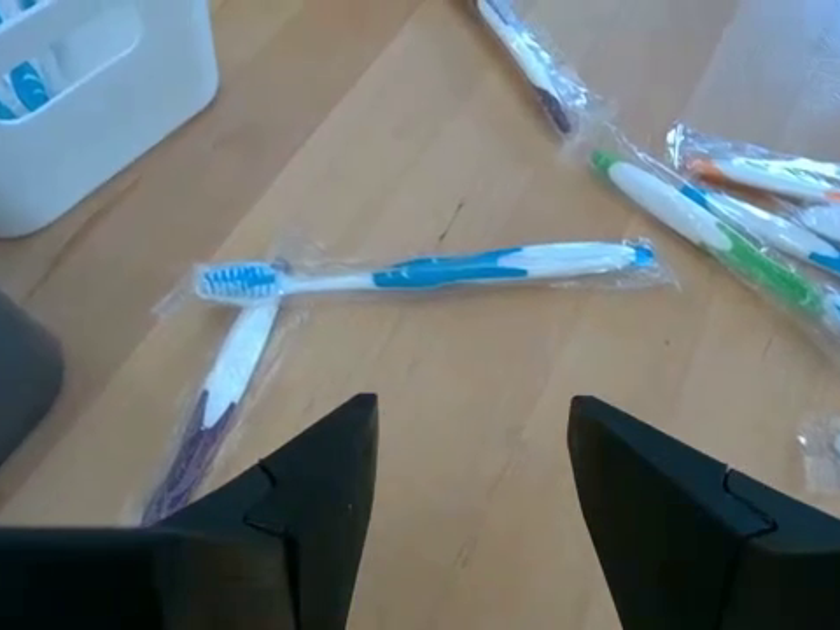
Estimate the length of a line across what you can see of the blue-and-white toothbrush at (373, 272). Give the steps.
Real size ≈ 18.4 cm
Opposite edges: (194, 287), (651, 250)
Size in the image = √((651 - 194)² + (287 - 250)²) = 458 px
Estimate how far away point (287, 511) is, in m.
0.062
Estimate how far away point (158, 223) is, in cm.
23.0
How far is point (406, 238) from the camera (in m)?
0.238
